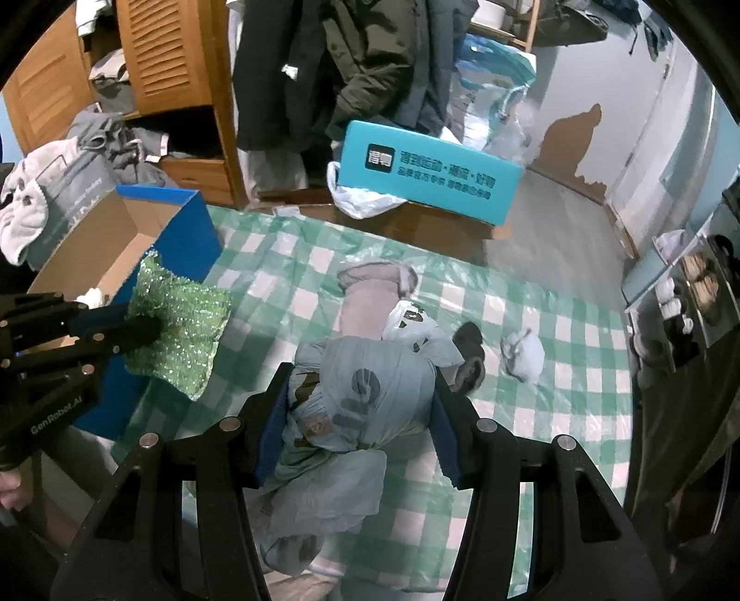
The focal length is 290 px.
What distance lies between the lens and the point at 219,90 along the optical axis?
22.56 inches

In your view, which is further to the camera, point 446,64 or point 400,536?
point 446,64

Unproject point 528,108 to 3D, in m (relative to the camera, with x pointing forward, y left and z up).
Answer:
(0.713, -0.610, 0.683)

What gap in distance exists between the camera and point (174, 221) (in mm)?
261

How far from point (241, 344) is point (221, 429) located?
0.241 m

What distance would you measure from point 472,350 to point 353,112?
43.9 centimetres

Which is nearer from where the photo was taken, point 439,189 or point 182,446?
point 182,446

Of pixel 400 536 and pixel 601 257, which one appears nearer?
pixel 400 536

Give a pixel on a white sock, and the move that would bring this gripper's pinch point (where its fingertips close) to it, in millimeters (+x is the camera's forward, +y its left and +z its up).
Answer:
(523, 356), offset (151, -186, -29)

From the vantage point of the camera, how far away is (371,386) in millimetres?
89

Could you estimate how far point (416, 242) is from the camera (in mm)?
643

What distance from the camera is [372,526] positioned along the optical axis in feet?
0.677

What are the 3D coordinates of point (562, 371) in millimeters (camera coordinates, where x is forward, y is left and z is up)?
(302, -274, -98)

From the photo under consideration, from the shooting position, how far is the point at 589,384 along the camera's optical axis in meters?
0.285

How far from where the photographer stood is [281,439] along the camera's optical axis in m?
0.088

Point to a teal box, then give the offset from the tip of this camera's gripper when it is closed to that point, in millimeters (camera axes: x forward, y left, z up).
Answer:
(426,171), offset (354, -125, 273)

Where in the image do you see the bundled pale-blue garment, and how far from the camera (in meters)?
(366, 384), 0.089 meters

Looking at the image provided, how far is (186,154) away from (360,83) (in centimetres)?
84.4

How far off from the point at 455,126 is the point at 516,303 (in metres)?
0.359

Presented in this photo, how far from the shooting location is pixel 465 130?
45.6cm
